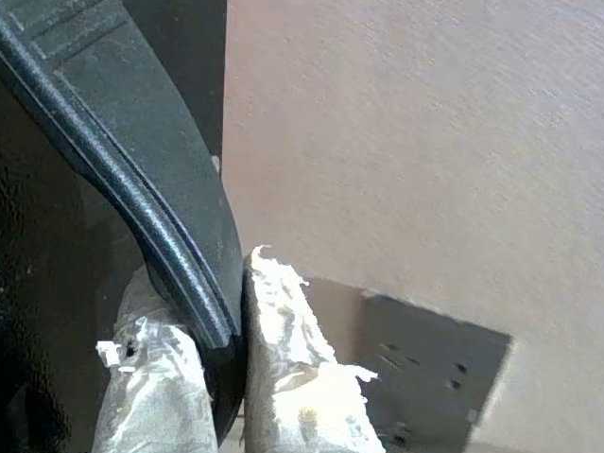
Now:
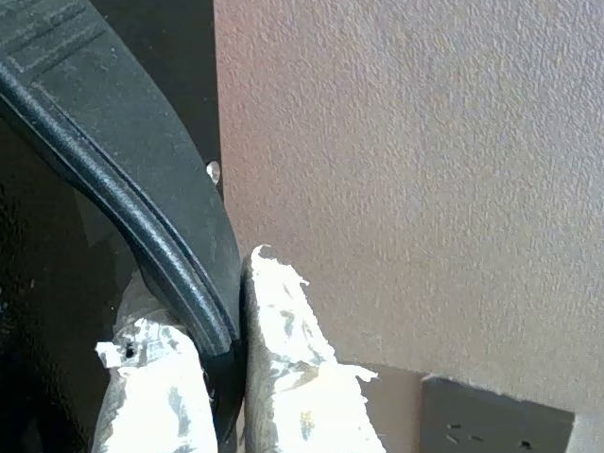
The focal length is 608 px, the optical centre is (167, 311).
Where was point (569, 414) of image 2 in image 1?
[507, 338]
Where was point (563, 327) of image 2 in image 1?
[513, 242]
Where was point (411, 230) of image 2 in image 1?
[366, 125]
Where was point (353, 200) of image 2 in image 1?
[306, 88]
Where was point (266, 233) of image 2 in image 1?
hidden
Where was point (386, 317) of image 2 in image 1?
[331, 225]
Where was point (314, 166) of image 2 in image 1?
[266, 44]
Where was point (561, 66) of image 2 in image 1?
out of view
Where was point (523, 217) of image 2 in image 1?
[485, 113]
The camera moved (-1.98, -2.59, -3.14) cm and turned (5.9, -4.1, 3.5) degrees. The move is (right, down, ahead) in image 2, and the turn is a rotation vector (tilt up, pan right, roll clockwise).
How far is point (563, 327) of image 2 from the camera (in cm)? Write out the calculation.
Same point in image 1: (513, 242)
Lens distortion: small
Corrected for the turn = (513, 242) rotated by (-5.9, 4.1, -3.5) degrees = (567, 280)
Parallax in y = 280 − 327 = -47 px
Pixels from centre = 280 − 311 = -31 px
Depth = (focal length × move down − pixels from centre × move ahead) / parallax = (608 × (-2.59) − (-31) × (-3.14)) / (-47) = (-1574.72 − 97.34) / (-47) = -1672.06 / (-47) = 35.6 cm
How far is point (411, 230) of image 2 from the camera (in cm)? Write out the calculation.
Same point in image 1: (366, 125)
Lens distortion: small
Corrected for the turn = (366, 125) rotated by (-5.9, 4.1, -3.5) degrees = (399, 175)
Parallax in y = 175 − 230 = -55 px
Pixels from centre = 175 − 311 = -136 px
Depth = (focal length × move down − pixels from centre × move ahead) / parallax = (608 × (-2.59) − (-136) × (-3.14)) / (-55) = (-1574.72 − 427.04) / (-55) = -2001.76 / (-55) = 36.4 cm
